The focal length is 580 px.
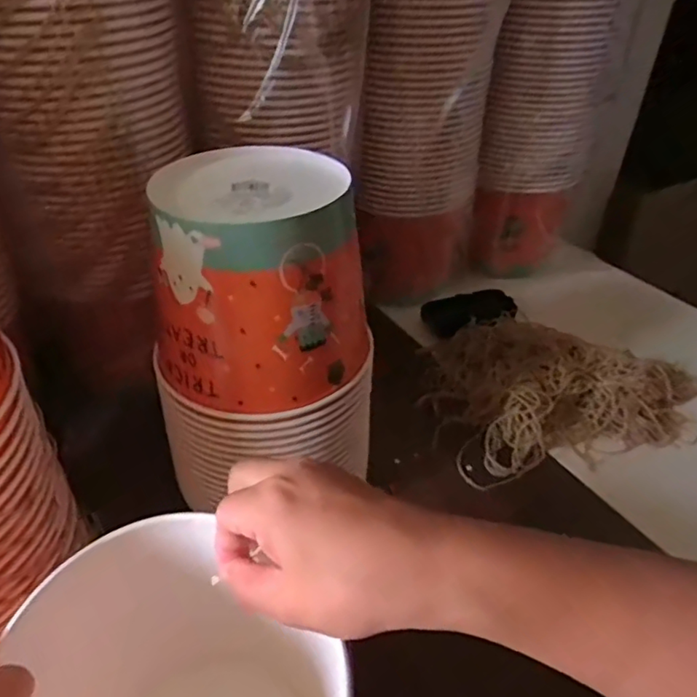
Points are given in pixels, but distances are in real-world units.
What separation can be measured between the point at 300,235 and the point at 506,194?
0.430 metres

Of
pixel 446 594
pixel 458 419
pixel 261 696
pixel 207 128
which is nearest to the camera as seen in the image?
pixel 446 594

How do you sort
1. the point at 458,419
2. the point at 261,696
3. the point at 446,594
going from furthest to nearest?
the point at 458,419
the point at 261,696
the point at 446,594

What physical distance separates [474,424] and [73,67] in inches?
17.64

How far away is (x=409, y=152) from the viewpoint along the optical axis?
582mm

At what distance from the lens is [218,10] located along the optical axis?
429 mm

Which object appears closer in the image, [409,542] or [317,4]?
[409,542]

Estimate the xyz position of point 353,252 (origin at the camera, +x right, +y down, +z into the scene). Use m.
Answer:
(0.003, -0.065, 0.385)

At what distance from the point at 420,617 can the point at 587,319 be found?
0.737 meters

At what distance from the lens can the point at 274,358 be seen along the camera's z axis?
361 mm

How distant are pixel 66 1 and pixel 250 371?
0.268 meters

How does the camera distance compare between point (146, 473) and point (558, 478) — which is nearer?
point (558, 478)

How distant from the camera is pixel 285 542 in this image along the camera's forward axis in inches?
10.11

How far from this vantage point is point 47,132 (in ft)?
1.310

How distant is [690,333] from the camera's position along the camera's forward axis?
0.819 m

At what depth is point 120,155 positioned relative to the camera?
42.2 centimetres

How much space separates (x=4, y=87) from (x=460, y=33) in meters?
0.377

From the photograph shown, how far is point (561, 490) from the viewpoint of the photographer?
52.3cm

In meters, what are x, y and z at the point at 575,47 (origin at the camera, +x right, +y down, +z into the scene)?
(0.229, -0.304, 0.572)

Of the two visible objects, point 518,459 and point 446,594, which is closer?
point 446,594

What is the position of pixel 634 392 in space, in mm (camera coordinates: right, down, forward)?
(275, 41, 573)

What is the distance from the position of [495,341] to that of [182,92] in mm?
392

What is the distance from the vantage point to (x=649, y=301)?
0.813m
